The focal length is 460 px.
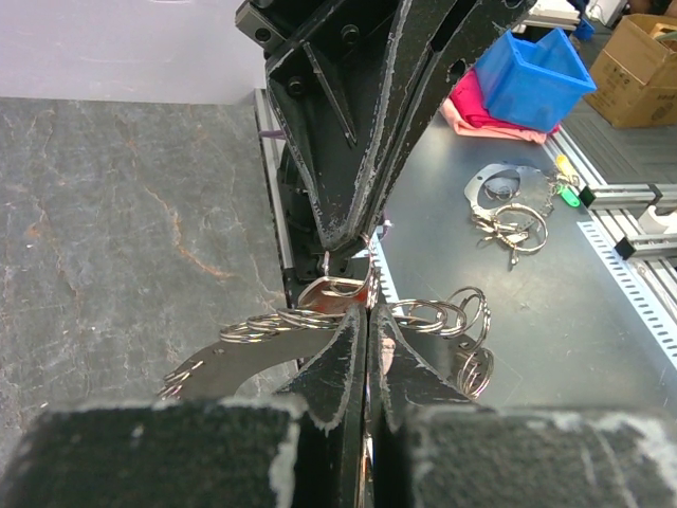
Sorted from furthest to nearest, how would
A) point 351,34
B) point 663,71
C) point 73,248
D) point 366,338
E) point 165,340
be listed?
point 663,71 → point 73,248 → point 165,340 → point 351,34 → point 366,338

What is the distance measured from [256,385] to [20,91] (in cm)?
59.2

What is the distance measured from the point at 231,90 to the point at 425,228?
15.49 inches

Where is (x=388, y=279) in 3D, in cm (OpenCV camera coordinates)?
(6.4, 3.2, 56.6)

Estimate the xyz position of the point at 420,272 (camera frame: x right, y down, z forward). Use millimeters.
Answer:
(106, 24, 581)

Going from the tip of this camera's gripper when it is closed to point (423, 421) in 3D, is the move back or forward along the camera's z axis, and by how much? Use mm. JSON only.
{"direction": "back", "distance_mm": 116}

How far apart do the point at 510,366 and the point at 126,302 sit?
1.399ft

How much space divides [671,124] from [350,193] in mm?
3440

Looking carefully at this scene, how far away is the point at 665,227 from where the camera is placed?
70.5 centimetres

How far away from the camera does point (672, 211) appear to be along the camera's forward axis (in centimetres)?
75.5

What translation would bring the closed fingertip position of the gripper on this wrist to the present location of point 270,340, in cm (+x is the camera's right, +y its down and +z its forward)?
(-3.6, 1.4, 3.1)

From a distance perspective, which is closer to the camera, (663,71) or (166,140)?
(166,140)

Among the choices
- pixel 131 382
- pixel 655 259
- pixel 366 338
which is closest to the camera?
pixel 366 338

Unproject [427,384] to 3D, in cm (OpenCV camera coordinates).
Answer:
(1.7, 2.4, 8.4)

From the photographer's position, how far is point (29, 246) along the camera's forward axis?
0.52 meters

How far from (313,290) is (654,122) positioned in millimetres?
3267

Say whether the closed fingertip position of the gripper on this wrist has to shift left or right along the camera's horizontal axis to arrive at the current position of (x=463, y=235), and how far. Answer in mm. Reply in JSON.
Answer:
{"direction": "right", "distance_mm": 169}

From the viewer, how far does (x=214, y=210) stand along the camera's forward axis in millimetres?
597

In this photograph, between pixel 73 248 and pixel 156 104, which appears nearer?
pixel 73 248

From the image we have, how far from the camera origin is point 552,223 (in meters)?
0.68

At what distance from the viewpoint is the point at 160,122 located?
2.270 ft

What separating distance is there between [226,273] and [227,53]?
1.272 ft

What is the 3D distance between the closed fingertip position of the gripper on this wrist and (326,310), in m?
0.03

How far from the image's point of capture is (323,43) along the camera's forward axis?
0.17 m

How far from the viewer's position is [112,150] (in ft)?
2.09

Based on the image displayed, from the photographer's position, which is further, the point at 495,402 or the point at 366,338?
the point at 495,402

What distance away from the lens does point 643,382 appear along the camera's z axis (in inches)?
20.55
